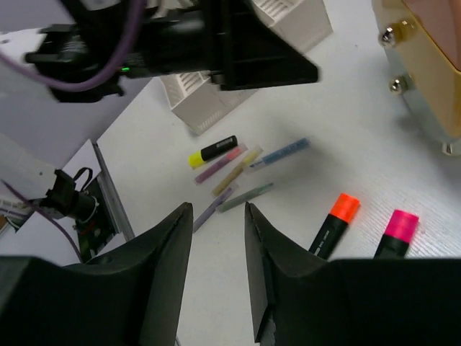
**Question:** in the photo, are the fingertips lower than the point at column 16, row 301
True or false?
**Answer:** false

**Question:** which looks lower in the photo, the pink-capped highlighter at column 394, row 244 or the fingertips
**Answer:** the pink-capped highlighter at column 394, row 244

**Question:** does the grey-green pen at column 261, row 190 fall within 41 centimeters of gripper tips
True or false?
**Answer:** true

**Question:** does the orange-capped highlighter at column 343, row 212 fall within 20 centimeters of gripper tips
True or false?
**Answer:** false

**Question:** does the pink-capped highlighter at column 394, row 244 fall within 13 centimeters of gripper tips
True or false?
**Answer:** false

